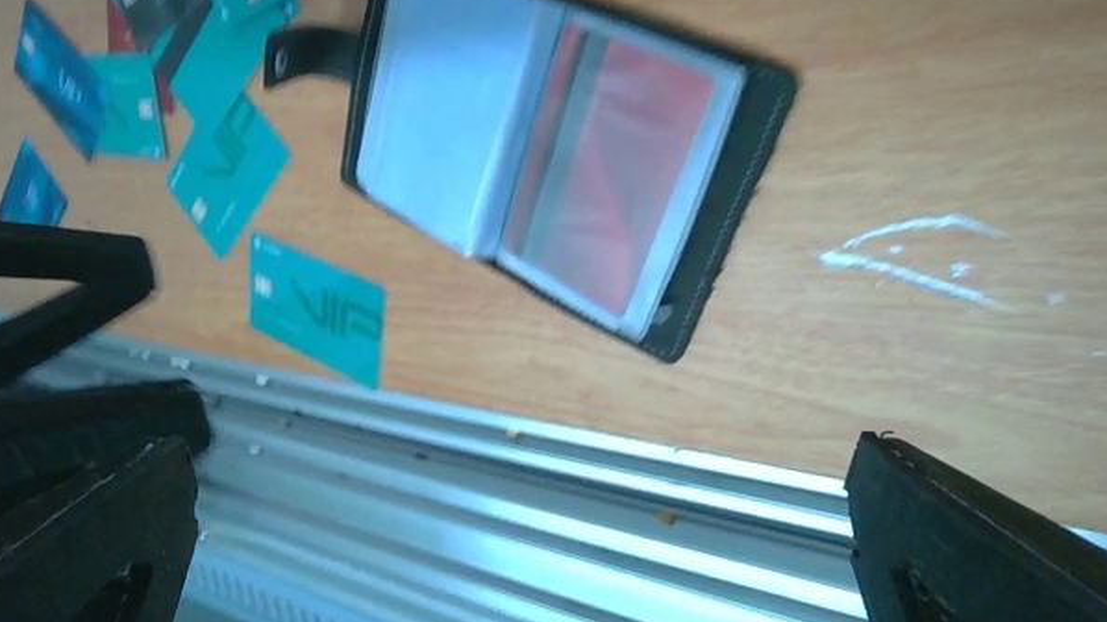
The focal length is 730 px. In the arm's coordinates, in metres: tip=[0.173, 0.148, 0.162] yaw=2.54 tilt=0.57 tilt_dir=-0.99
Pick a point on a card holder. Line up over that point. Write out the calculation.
Card holder: at (563, 136)
Going straight down, the gripper lands at: (777, 227)
Offset right in the image ~ -0.069 m
Offset up in the image ~ 0.024 m
Image right, in the arm's axes = (cos(yaw), sin(yaw)) = (cos(2.54), sin(2.54)) = (-0.824, 0.566)
Image up, in the arm's axes = (-sin(yaw), cos(yaw)) = (-0.566, -0.824)
Move = offset right * image right + offset up * image up = -0.069 * (-0.824, 0.566) + 0.024 * (-0.566, -0.824) = (0.043, -0.059) m
Goal = tip + move = (0.173, 0.148) + (0.043, -0.059) = (0.216, 0.089) m
Length of the move = sqrt(0.043**2 + (-0.059)**2) = 0.073 m
Already lined up (within 0.02 m)? 0.073 >= 0.02, so no
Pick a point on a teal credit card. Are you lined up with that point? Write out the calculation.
Teal credit card: at (311, 306)
Going straight down, the gripper lands at: (777, 227)
Offset right in the image ~ -0.205 m
Offset up in the image ~ -0.065 m
Image right, in the arm's axes = (cos(yaw), sin(yaw)) = (cos(2.54), sin(2.54)) = (-0.824, 0.566)
Image up, in the arm's axes = (-sin(yaw), cos(yaw)) = (-0.566, -0.824)
Move = offset right * image right + offset up * image up = -0.205 * (-0.824, 0.566) + (-0.065) * (-0.566, -0.824) = (0.206, -0.062) m
Goal = tip + move = (0.173, 0.148) + (0.206, -0.062) = (0.379, 0.086) m
Length of the move = sqrt(0.206**2 + (-0.062)**2) = 0.215 m
Lined up (within 0.02 m)? 0.215 >= 0.02, so no
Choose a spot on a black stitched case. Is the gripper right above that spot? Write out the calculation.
Black stitched case: at (295, 52)
Going straight down, the gripper lands at: (777, 227)
Offset right in the image ~ -0.169 m
Offset up in the image ~ 0.052 m
Image right, in the arm's axes = (cos(yaw), sin(yaw)) = (cos(2.54), sin(2.54)) = (-0.824, 0.566)
Image up, in the arm's axes = (-sin(yaw), cos(yaw)) = (-0.566, -0.824)
Move = offset right * image right + offset up * image up = -0.169 * (-0.824, 0.566) + 0.052 * (-0.566, -0.824) = (0.110, -0.139) m
Goal = tip + move = (0.173, 0.148) + (0.110, -0.139) = (0.283, 0.009) m
Length of the move = sqrt(0.110**2 + (-0.139)**2) = 0.177 m
Lined up (within 0.02 m)? 0.177 >= 0.02, so no
